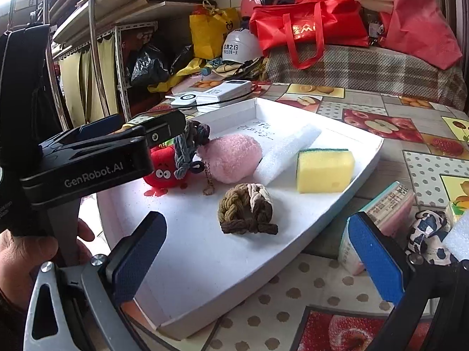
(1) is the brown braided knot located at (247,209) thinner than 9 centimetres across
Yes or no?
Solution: yes
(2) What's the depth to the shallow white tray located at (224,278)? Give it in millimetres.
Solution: 147 millimetres
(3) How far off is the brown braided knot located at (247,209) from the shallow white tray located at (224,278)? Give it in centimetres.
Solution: 6.8 centimetres
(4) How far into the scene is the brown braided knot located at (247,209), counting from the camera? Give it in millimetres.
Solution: 195 millimetres
